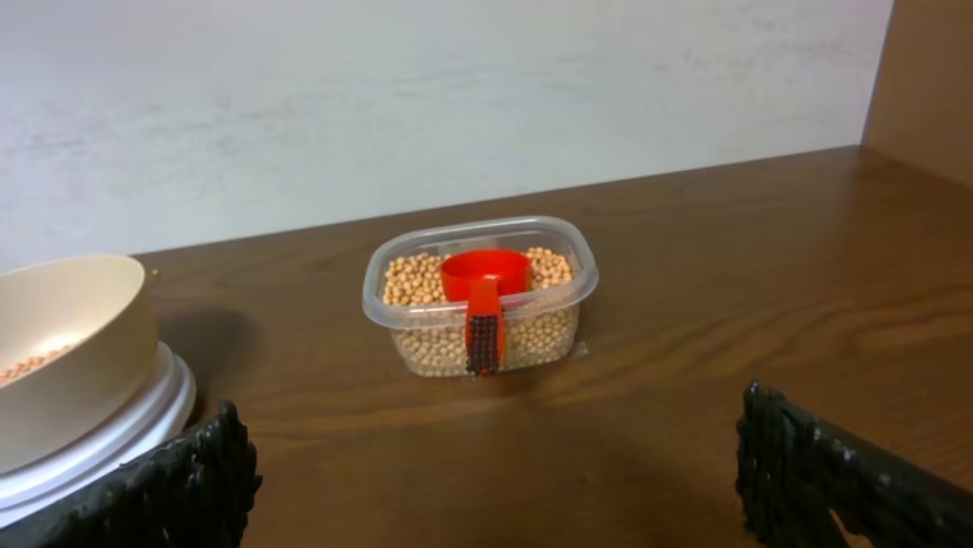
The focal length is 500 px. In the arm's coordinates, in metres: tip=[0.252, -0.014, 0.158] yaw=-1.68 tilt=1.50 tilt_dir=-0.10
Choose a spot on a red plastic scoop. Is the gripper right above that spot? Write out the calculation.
Red plastic scoop: pixel (488, 280)
Spot straight below the gripper: below the image
Error right in the image: about -0.005 m
Error up in the image: about 0.215 m
Image right, in the arm's axes = (cos(yaw), sin(yaw)) = (cos(-1.68), sin(-1.68)) = (-0.109, -0.994)
Image up, in the arm's axes = (-sin(yaw), cos(yaw)) = (0.994, -0.109)
Move = error right * image right + error up * image up = -0.005 * (-0.109, -0.994) + 0.215 * (0.994, -0.109) = (0.214, -0.018) m
Target = tip + move = (0.252, -0.014) + (0.214, -0.018) = (0.466, -0.032) m
Length of the move = sqrt(0.214^2 + (-0.018)^2) = 0.215 m
Lined up (within 0.02 m)? 0.215 >= 0.02, so no
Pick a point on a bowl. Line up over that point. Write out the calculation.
Bowl: pixel (76, 299)
Spot straight below the gripper: below the image
Error right in the image: about -0.312 m
Error up in the image: about 0.240 m
Image right, in the arm's axes = (cos(yaw), sin(yaw)) = (cos(-1.68), sin(-1.68)) = (-0.109, -0.994)
Image up, in the arm's axes = (-sin(yaw), cos(yaw)) = (0.994, -0.109)
Move = error right * image right + error up * image up = -0.312 * (-0.109, -0.994) + 0.240 * (0.994, -0.109) = (0.273, 0.284) m
Target = tip + move = (0.252, -0.014) + (0.273, 0.284) = (0.525, 0.270) m
Length of the move = sqrt(0.273^2 + 0.284^2) = 0.394 m
Lined up to begin with (within 0.02 m)? 0.394 >= 0.02, so no
